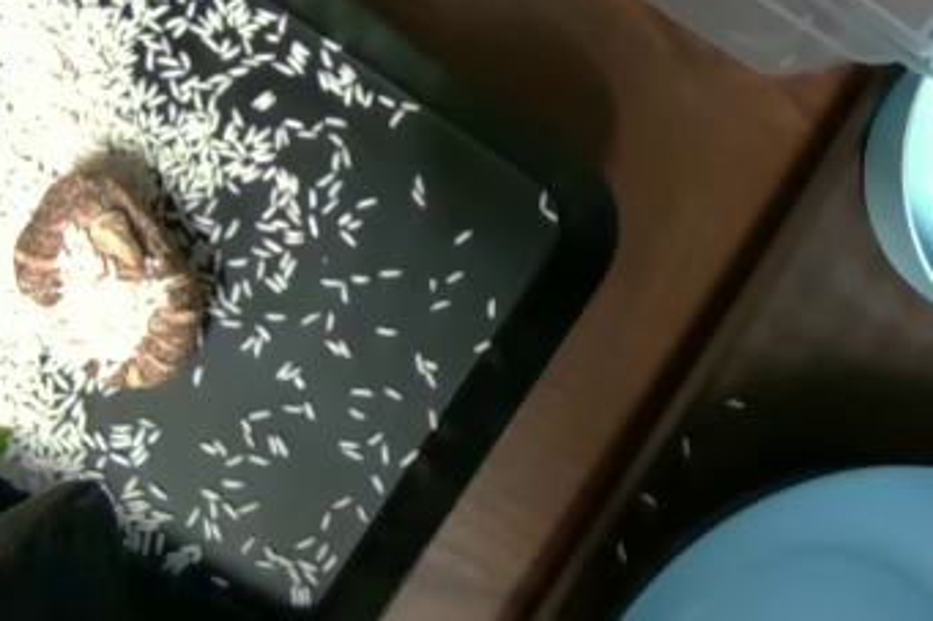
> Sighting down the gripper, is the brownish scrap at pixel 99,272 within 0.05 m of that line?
No.
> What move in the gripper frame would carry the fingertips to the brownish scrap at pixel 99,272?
Left by 0.123 m, down by 0.050 m, forward by 0.143 m.
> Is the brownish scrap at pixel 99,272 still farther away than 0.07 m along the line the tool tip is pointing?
Yes.
